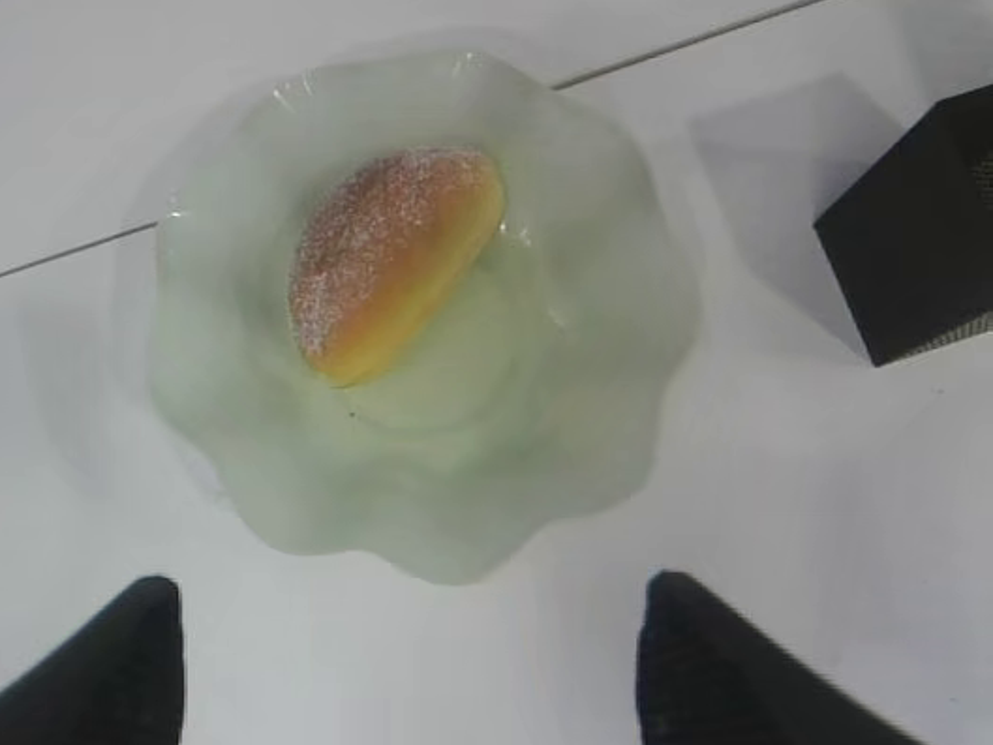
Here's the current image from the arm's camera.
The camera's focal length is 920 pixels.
Prompt: Across the image, toward the bread at (393, 259), which way does the plate at (244, 486) need to go? Left or right?
(1) left (2) right
Response: 2

Prompt: To get to the bread at (393, 259), what vertical direction in the photo does the plate at (244, 486) need to move in?
(1) up (2) down
Response: 1

